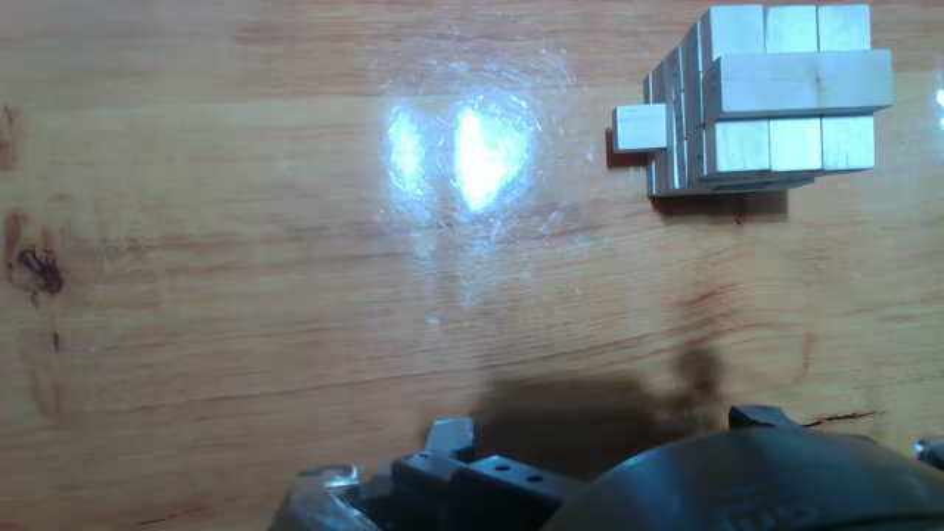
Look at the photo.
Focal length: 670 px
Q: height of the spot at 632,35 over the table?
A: The spot at 632,35 is 0.000 metres above the table.
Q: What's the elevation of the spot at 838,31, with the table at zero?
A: The spot at 838,31 is 0.119 metres above the table.
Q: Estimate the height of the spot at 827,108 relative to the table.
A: Measured up from the table, the spot at 827,108 is at 0.129 metres.
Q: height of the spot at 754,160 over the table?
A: The spot at 754,160 is 0.119 metres above the table.
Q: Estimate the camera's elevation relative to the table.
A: The lens's height over the table is 0.426 metres.
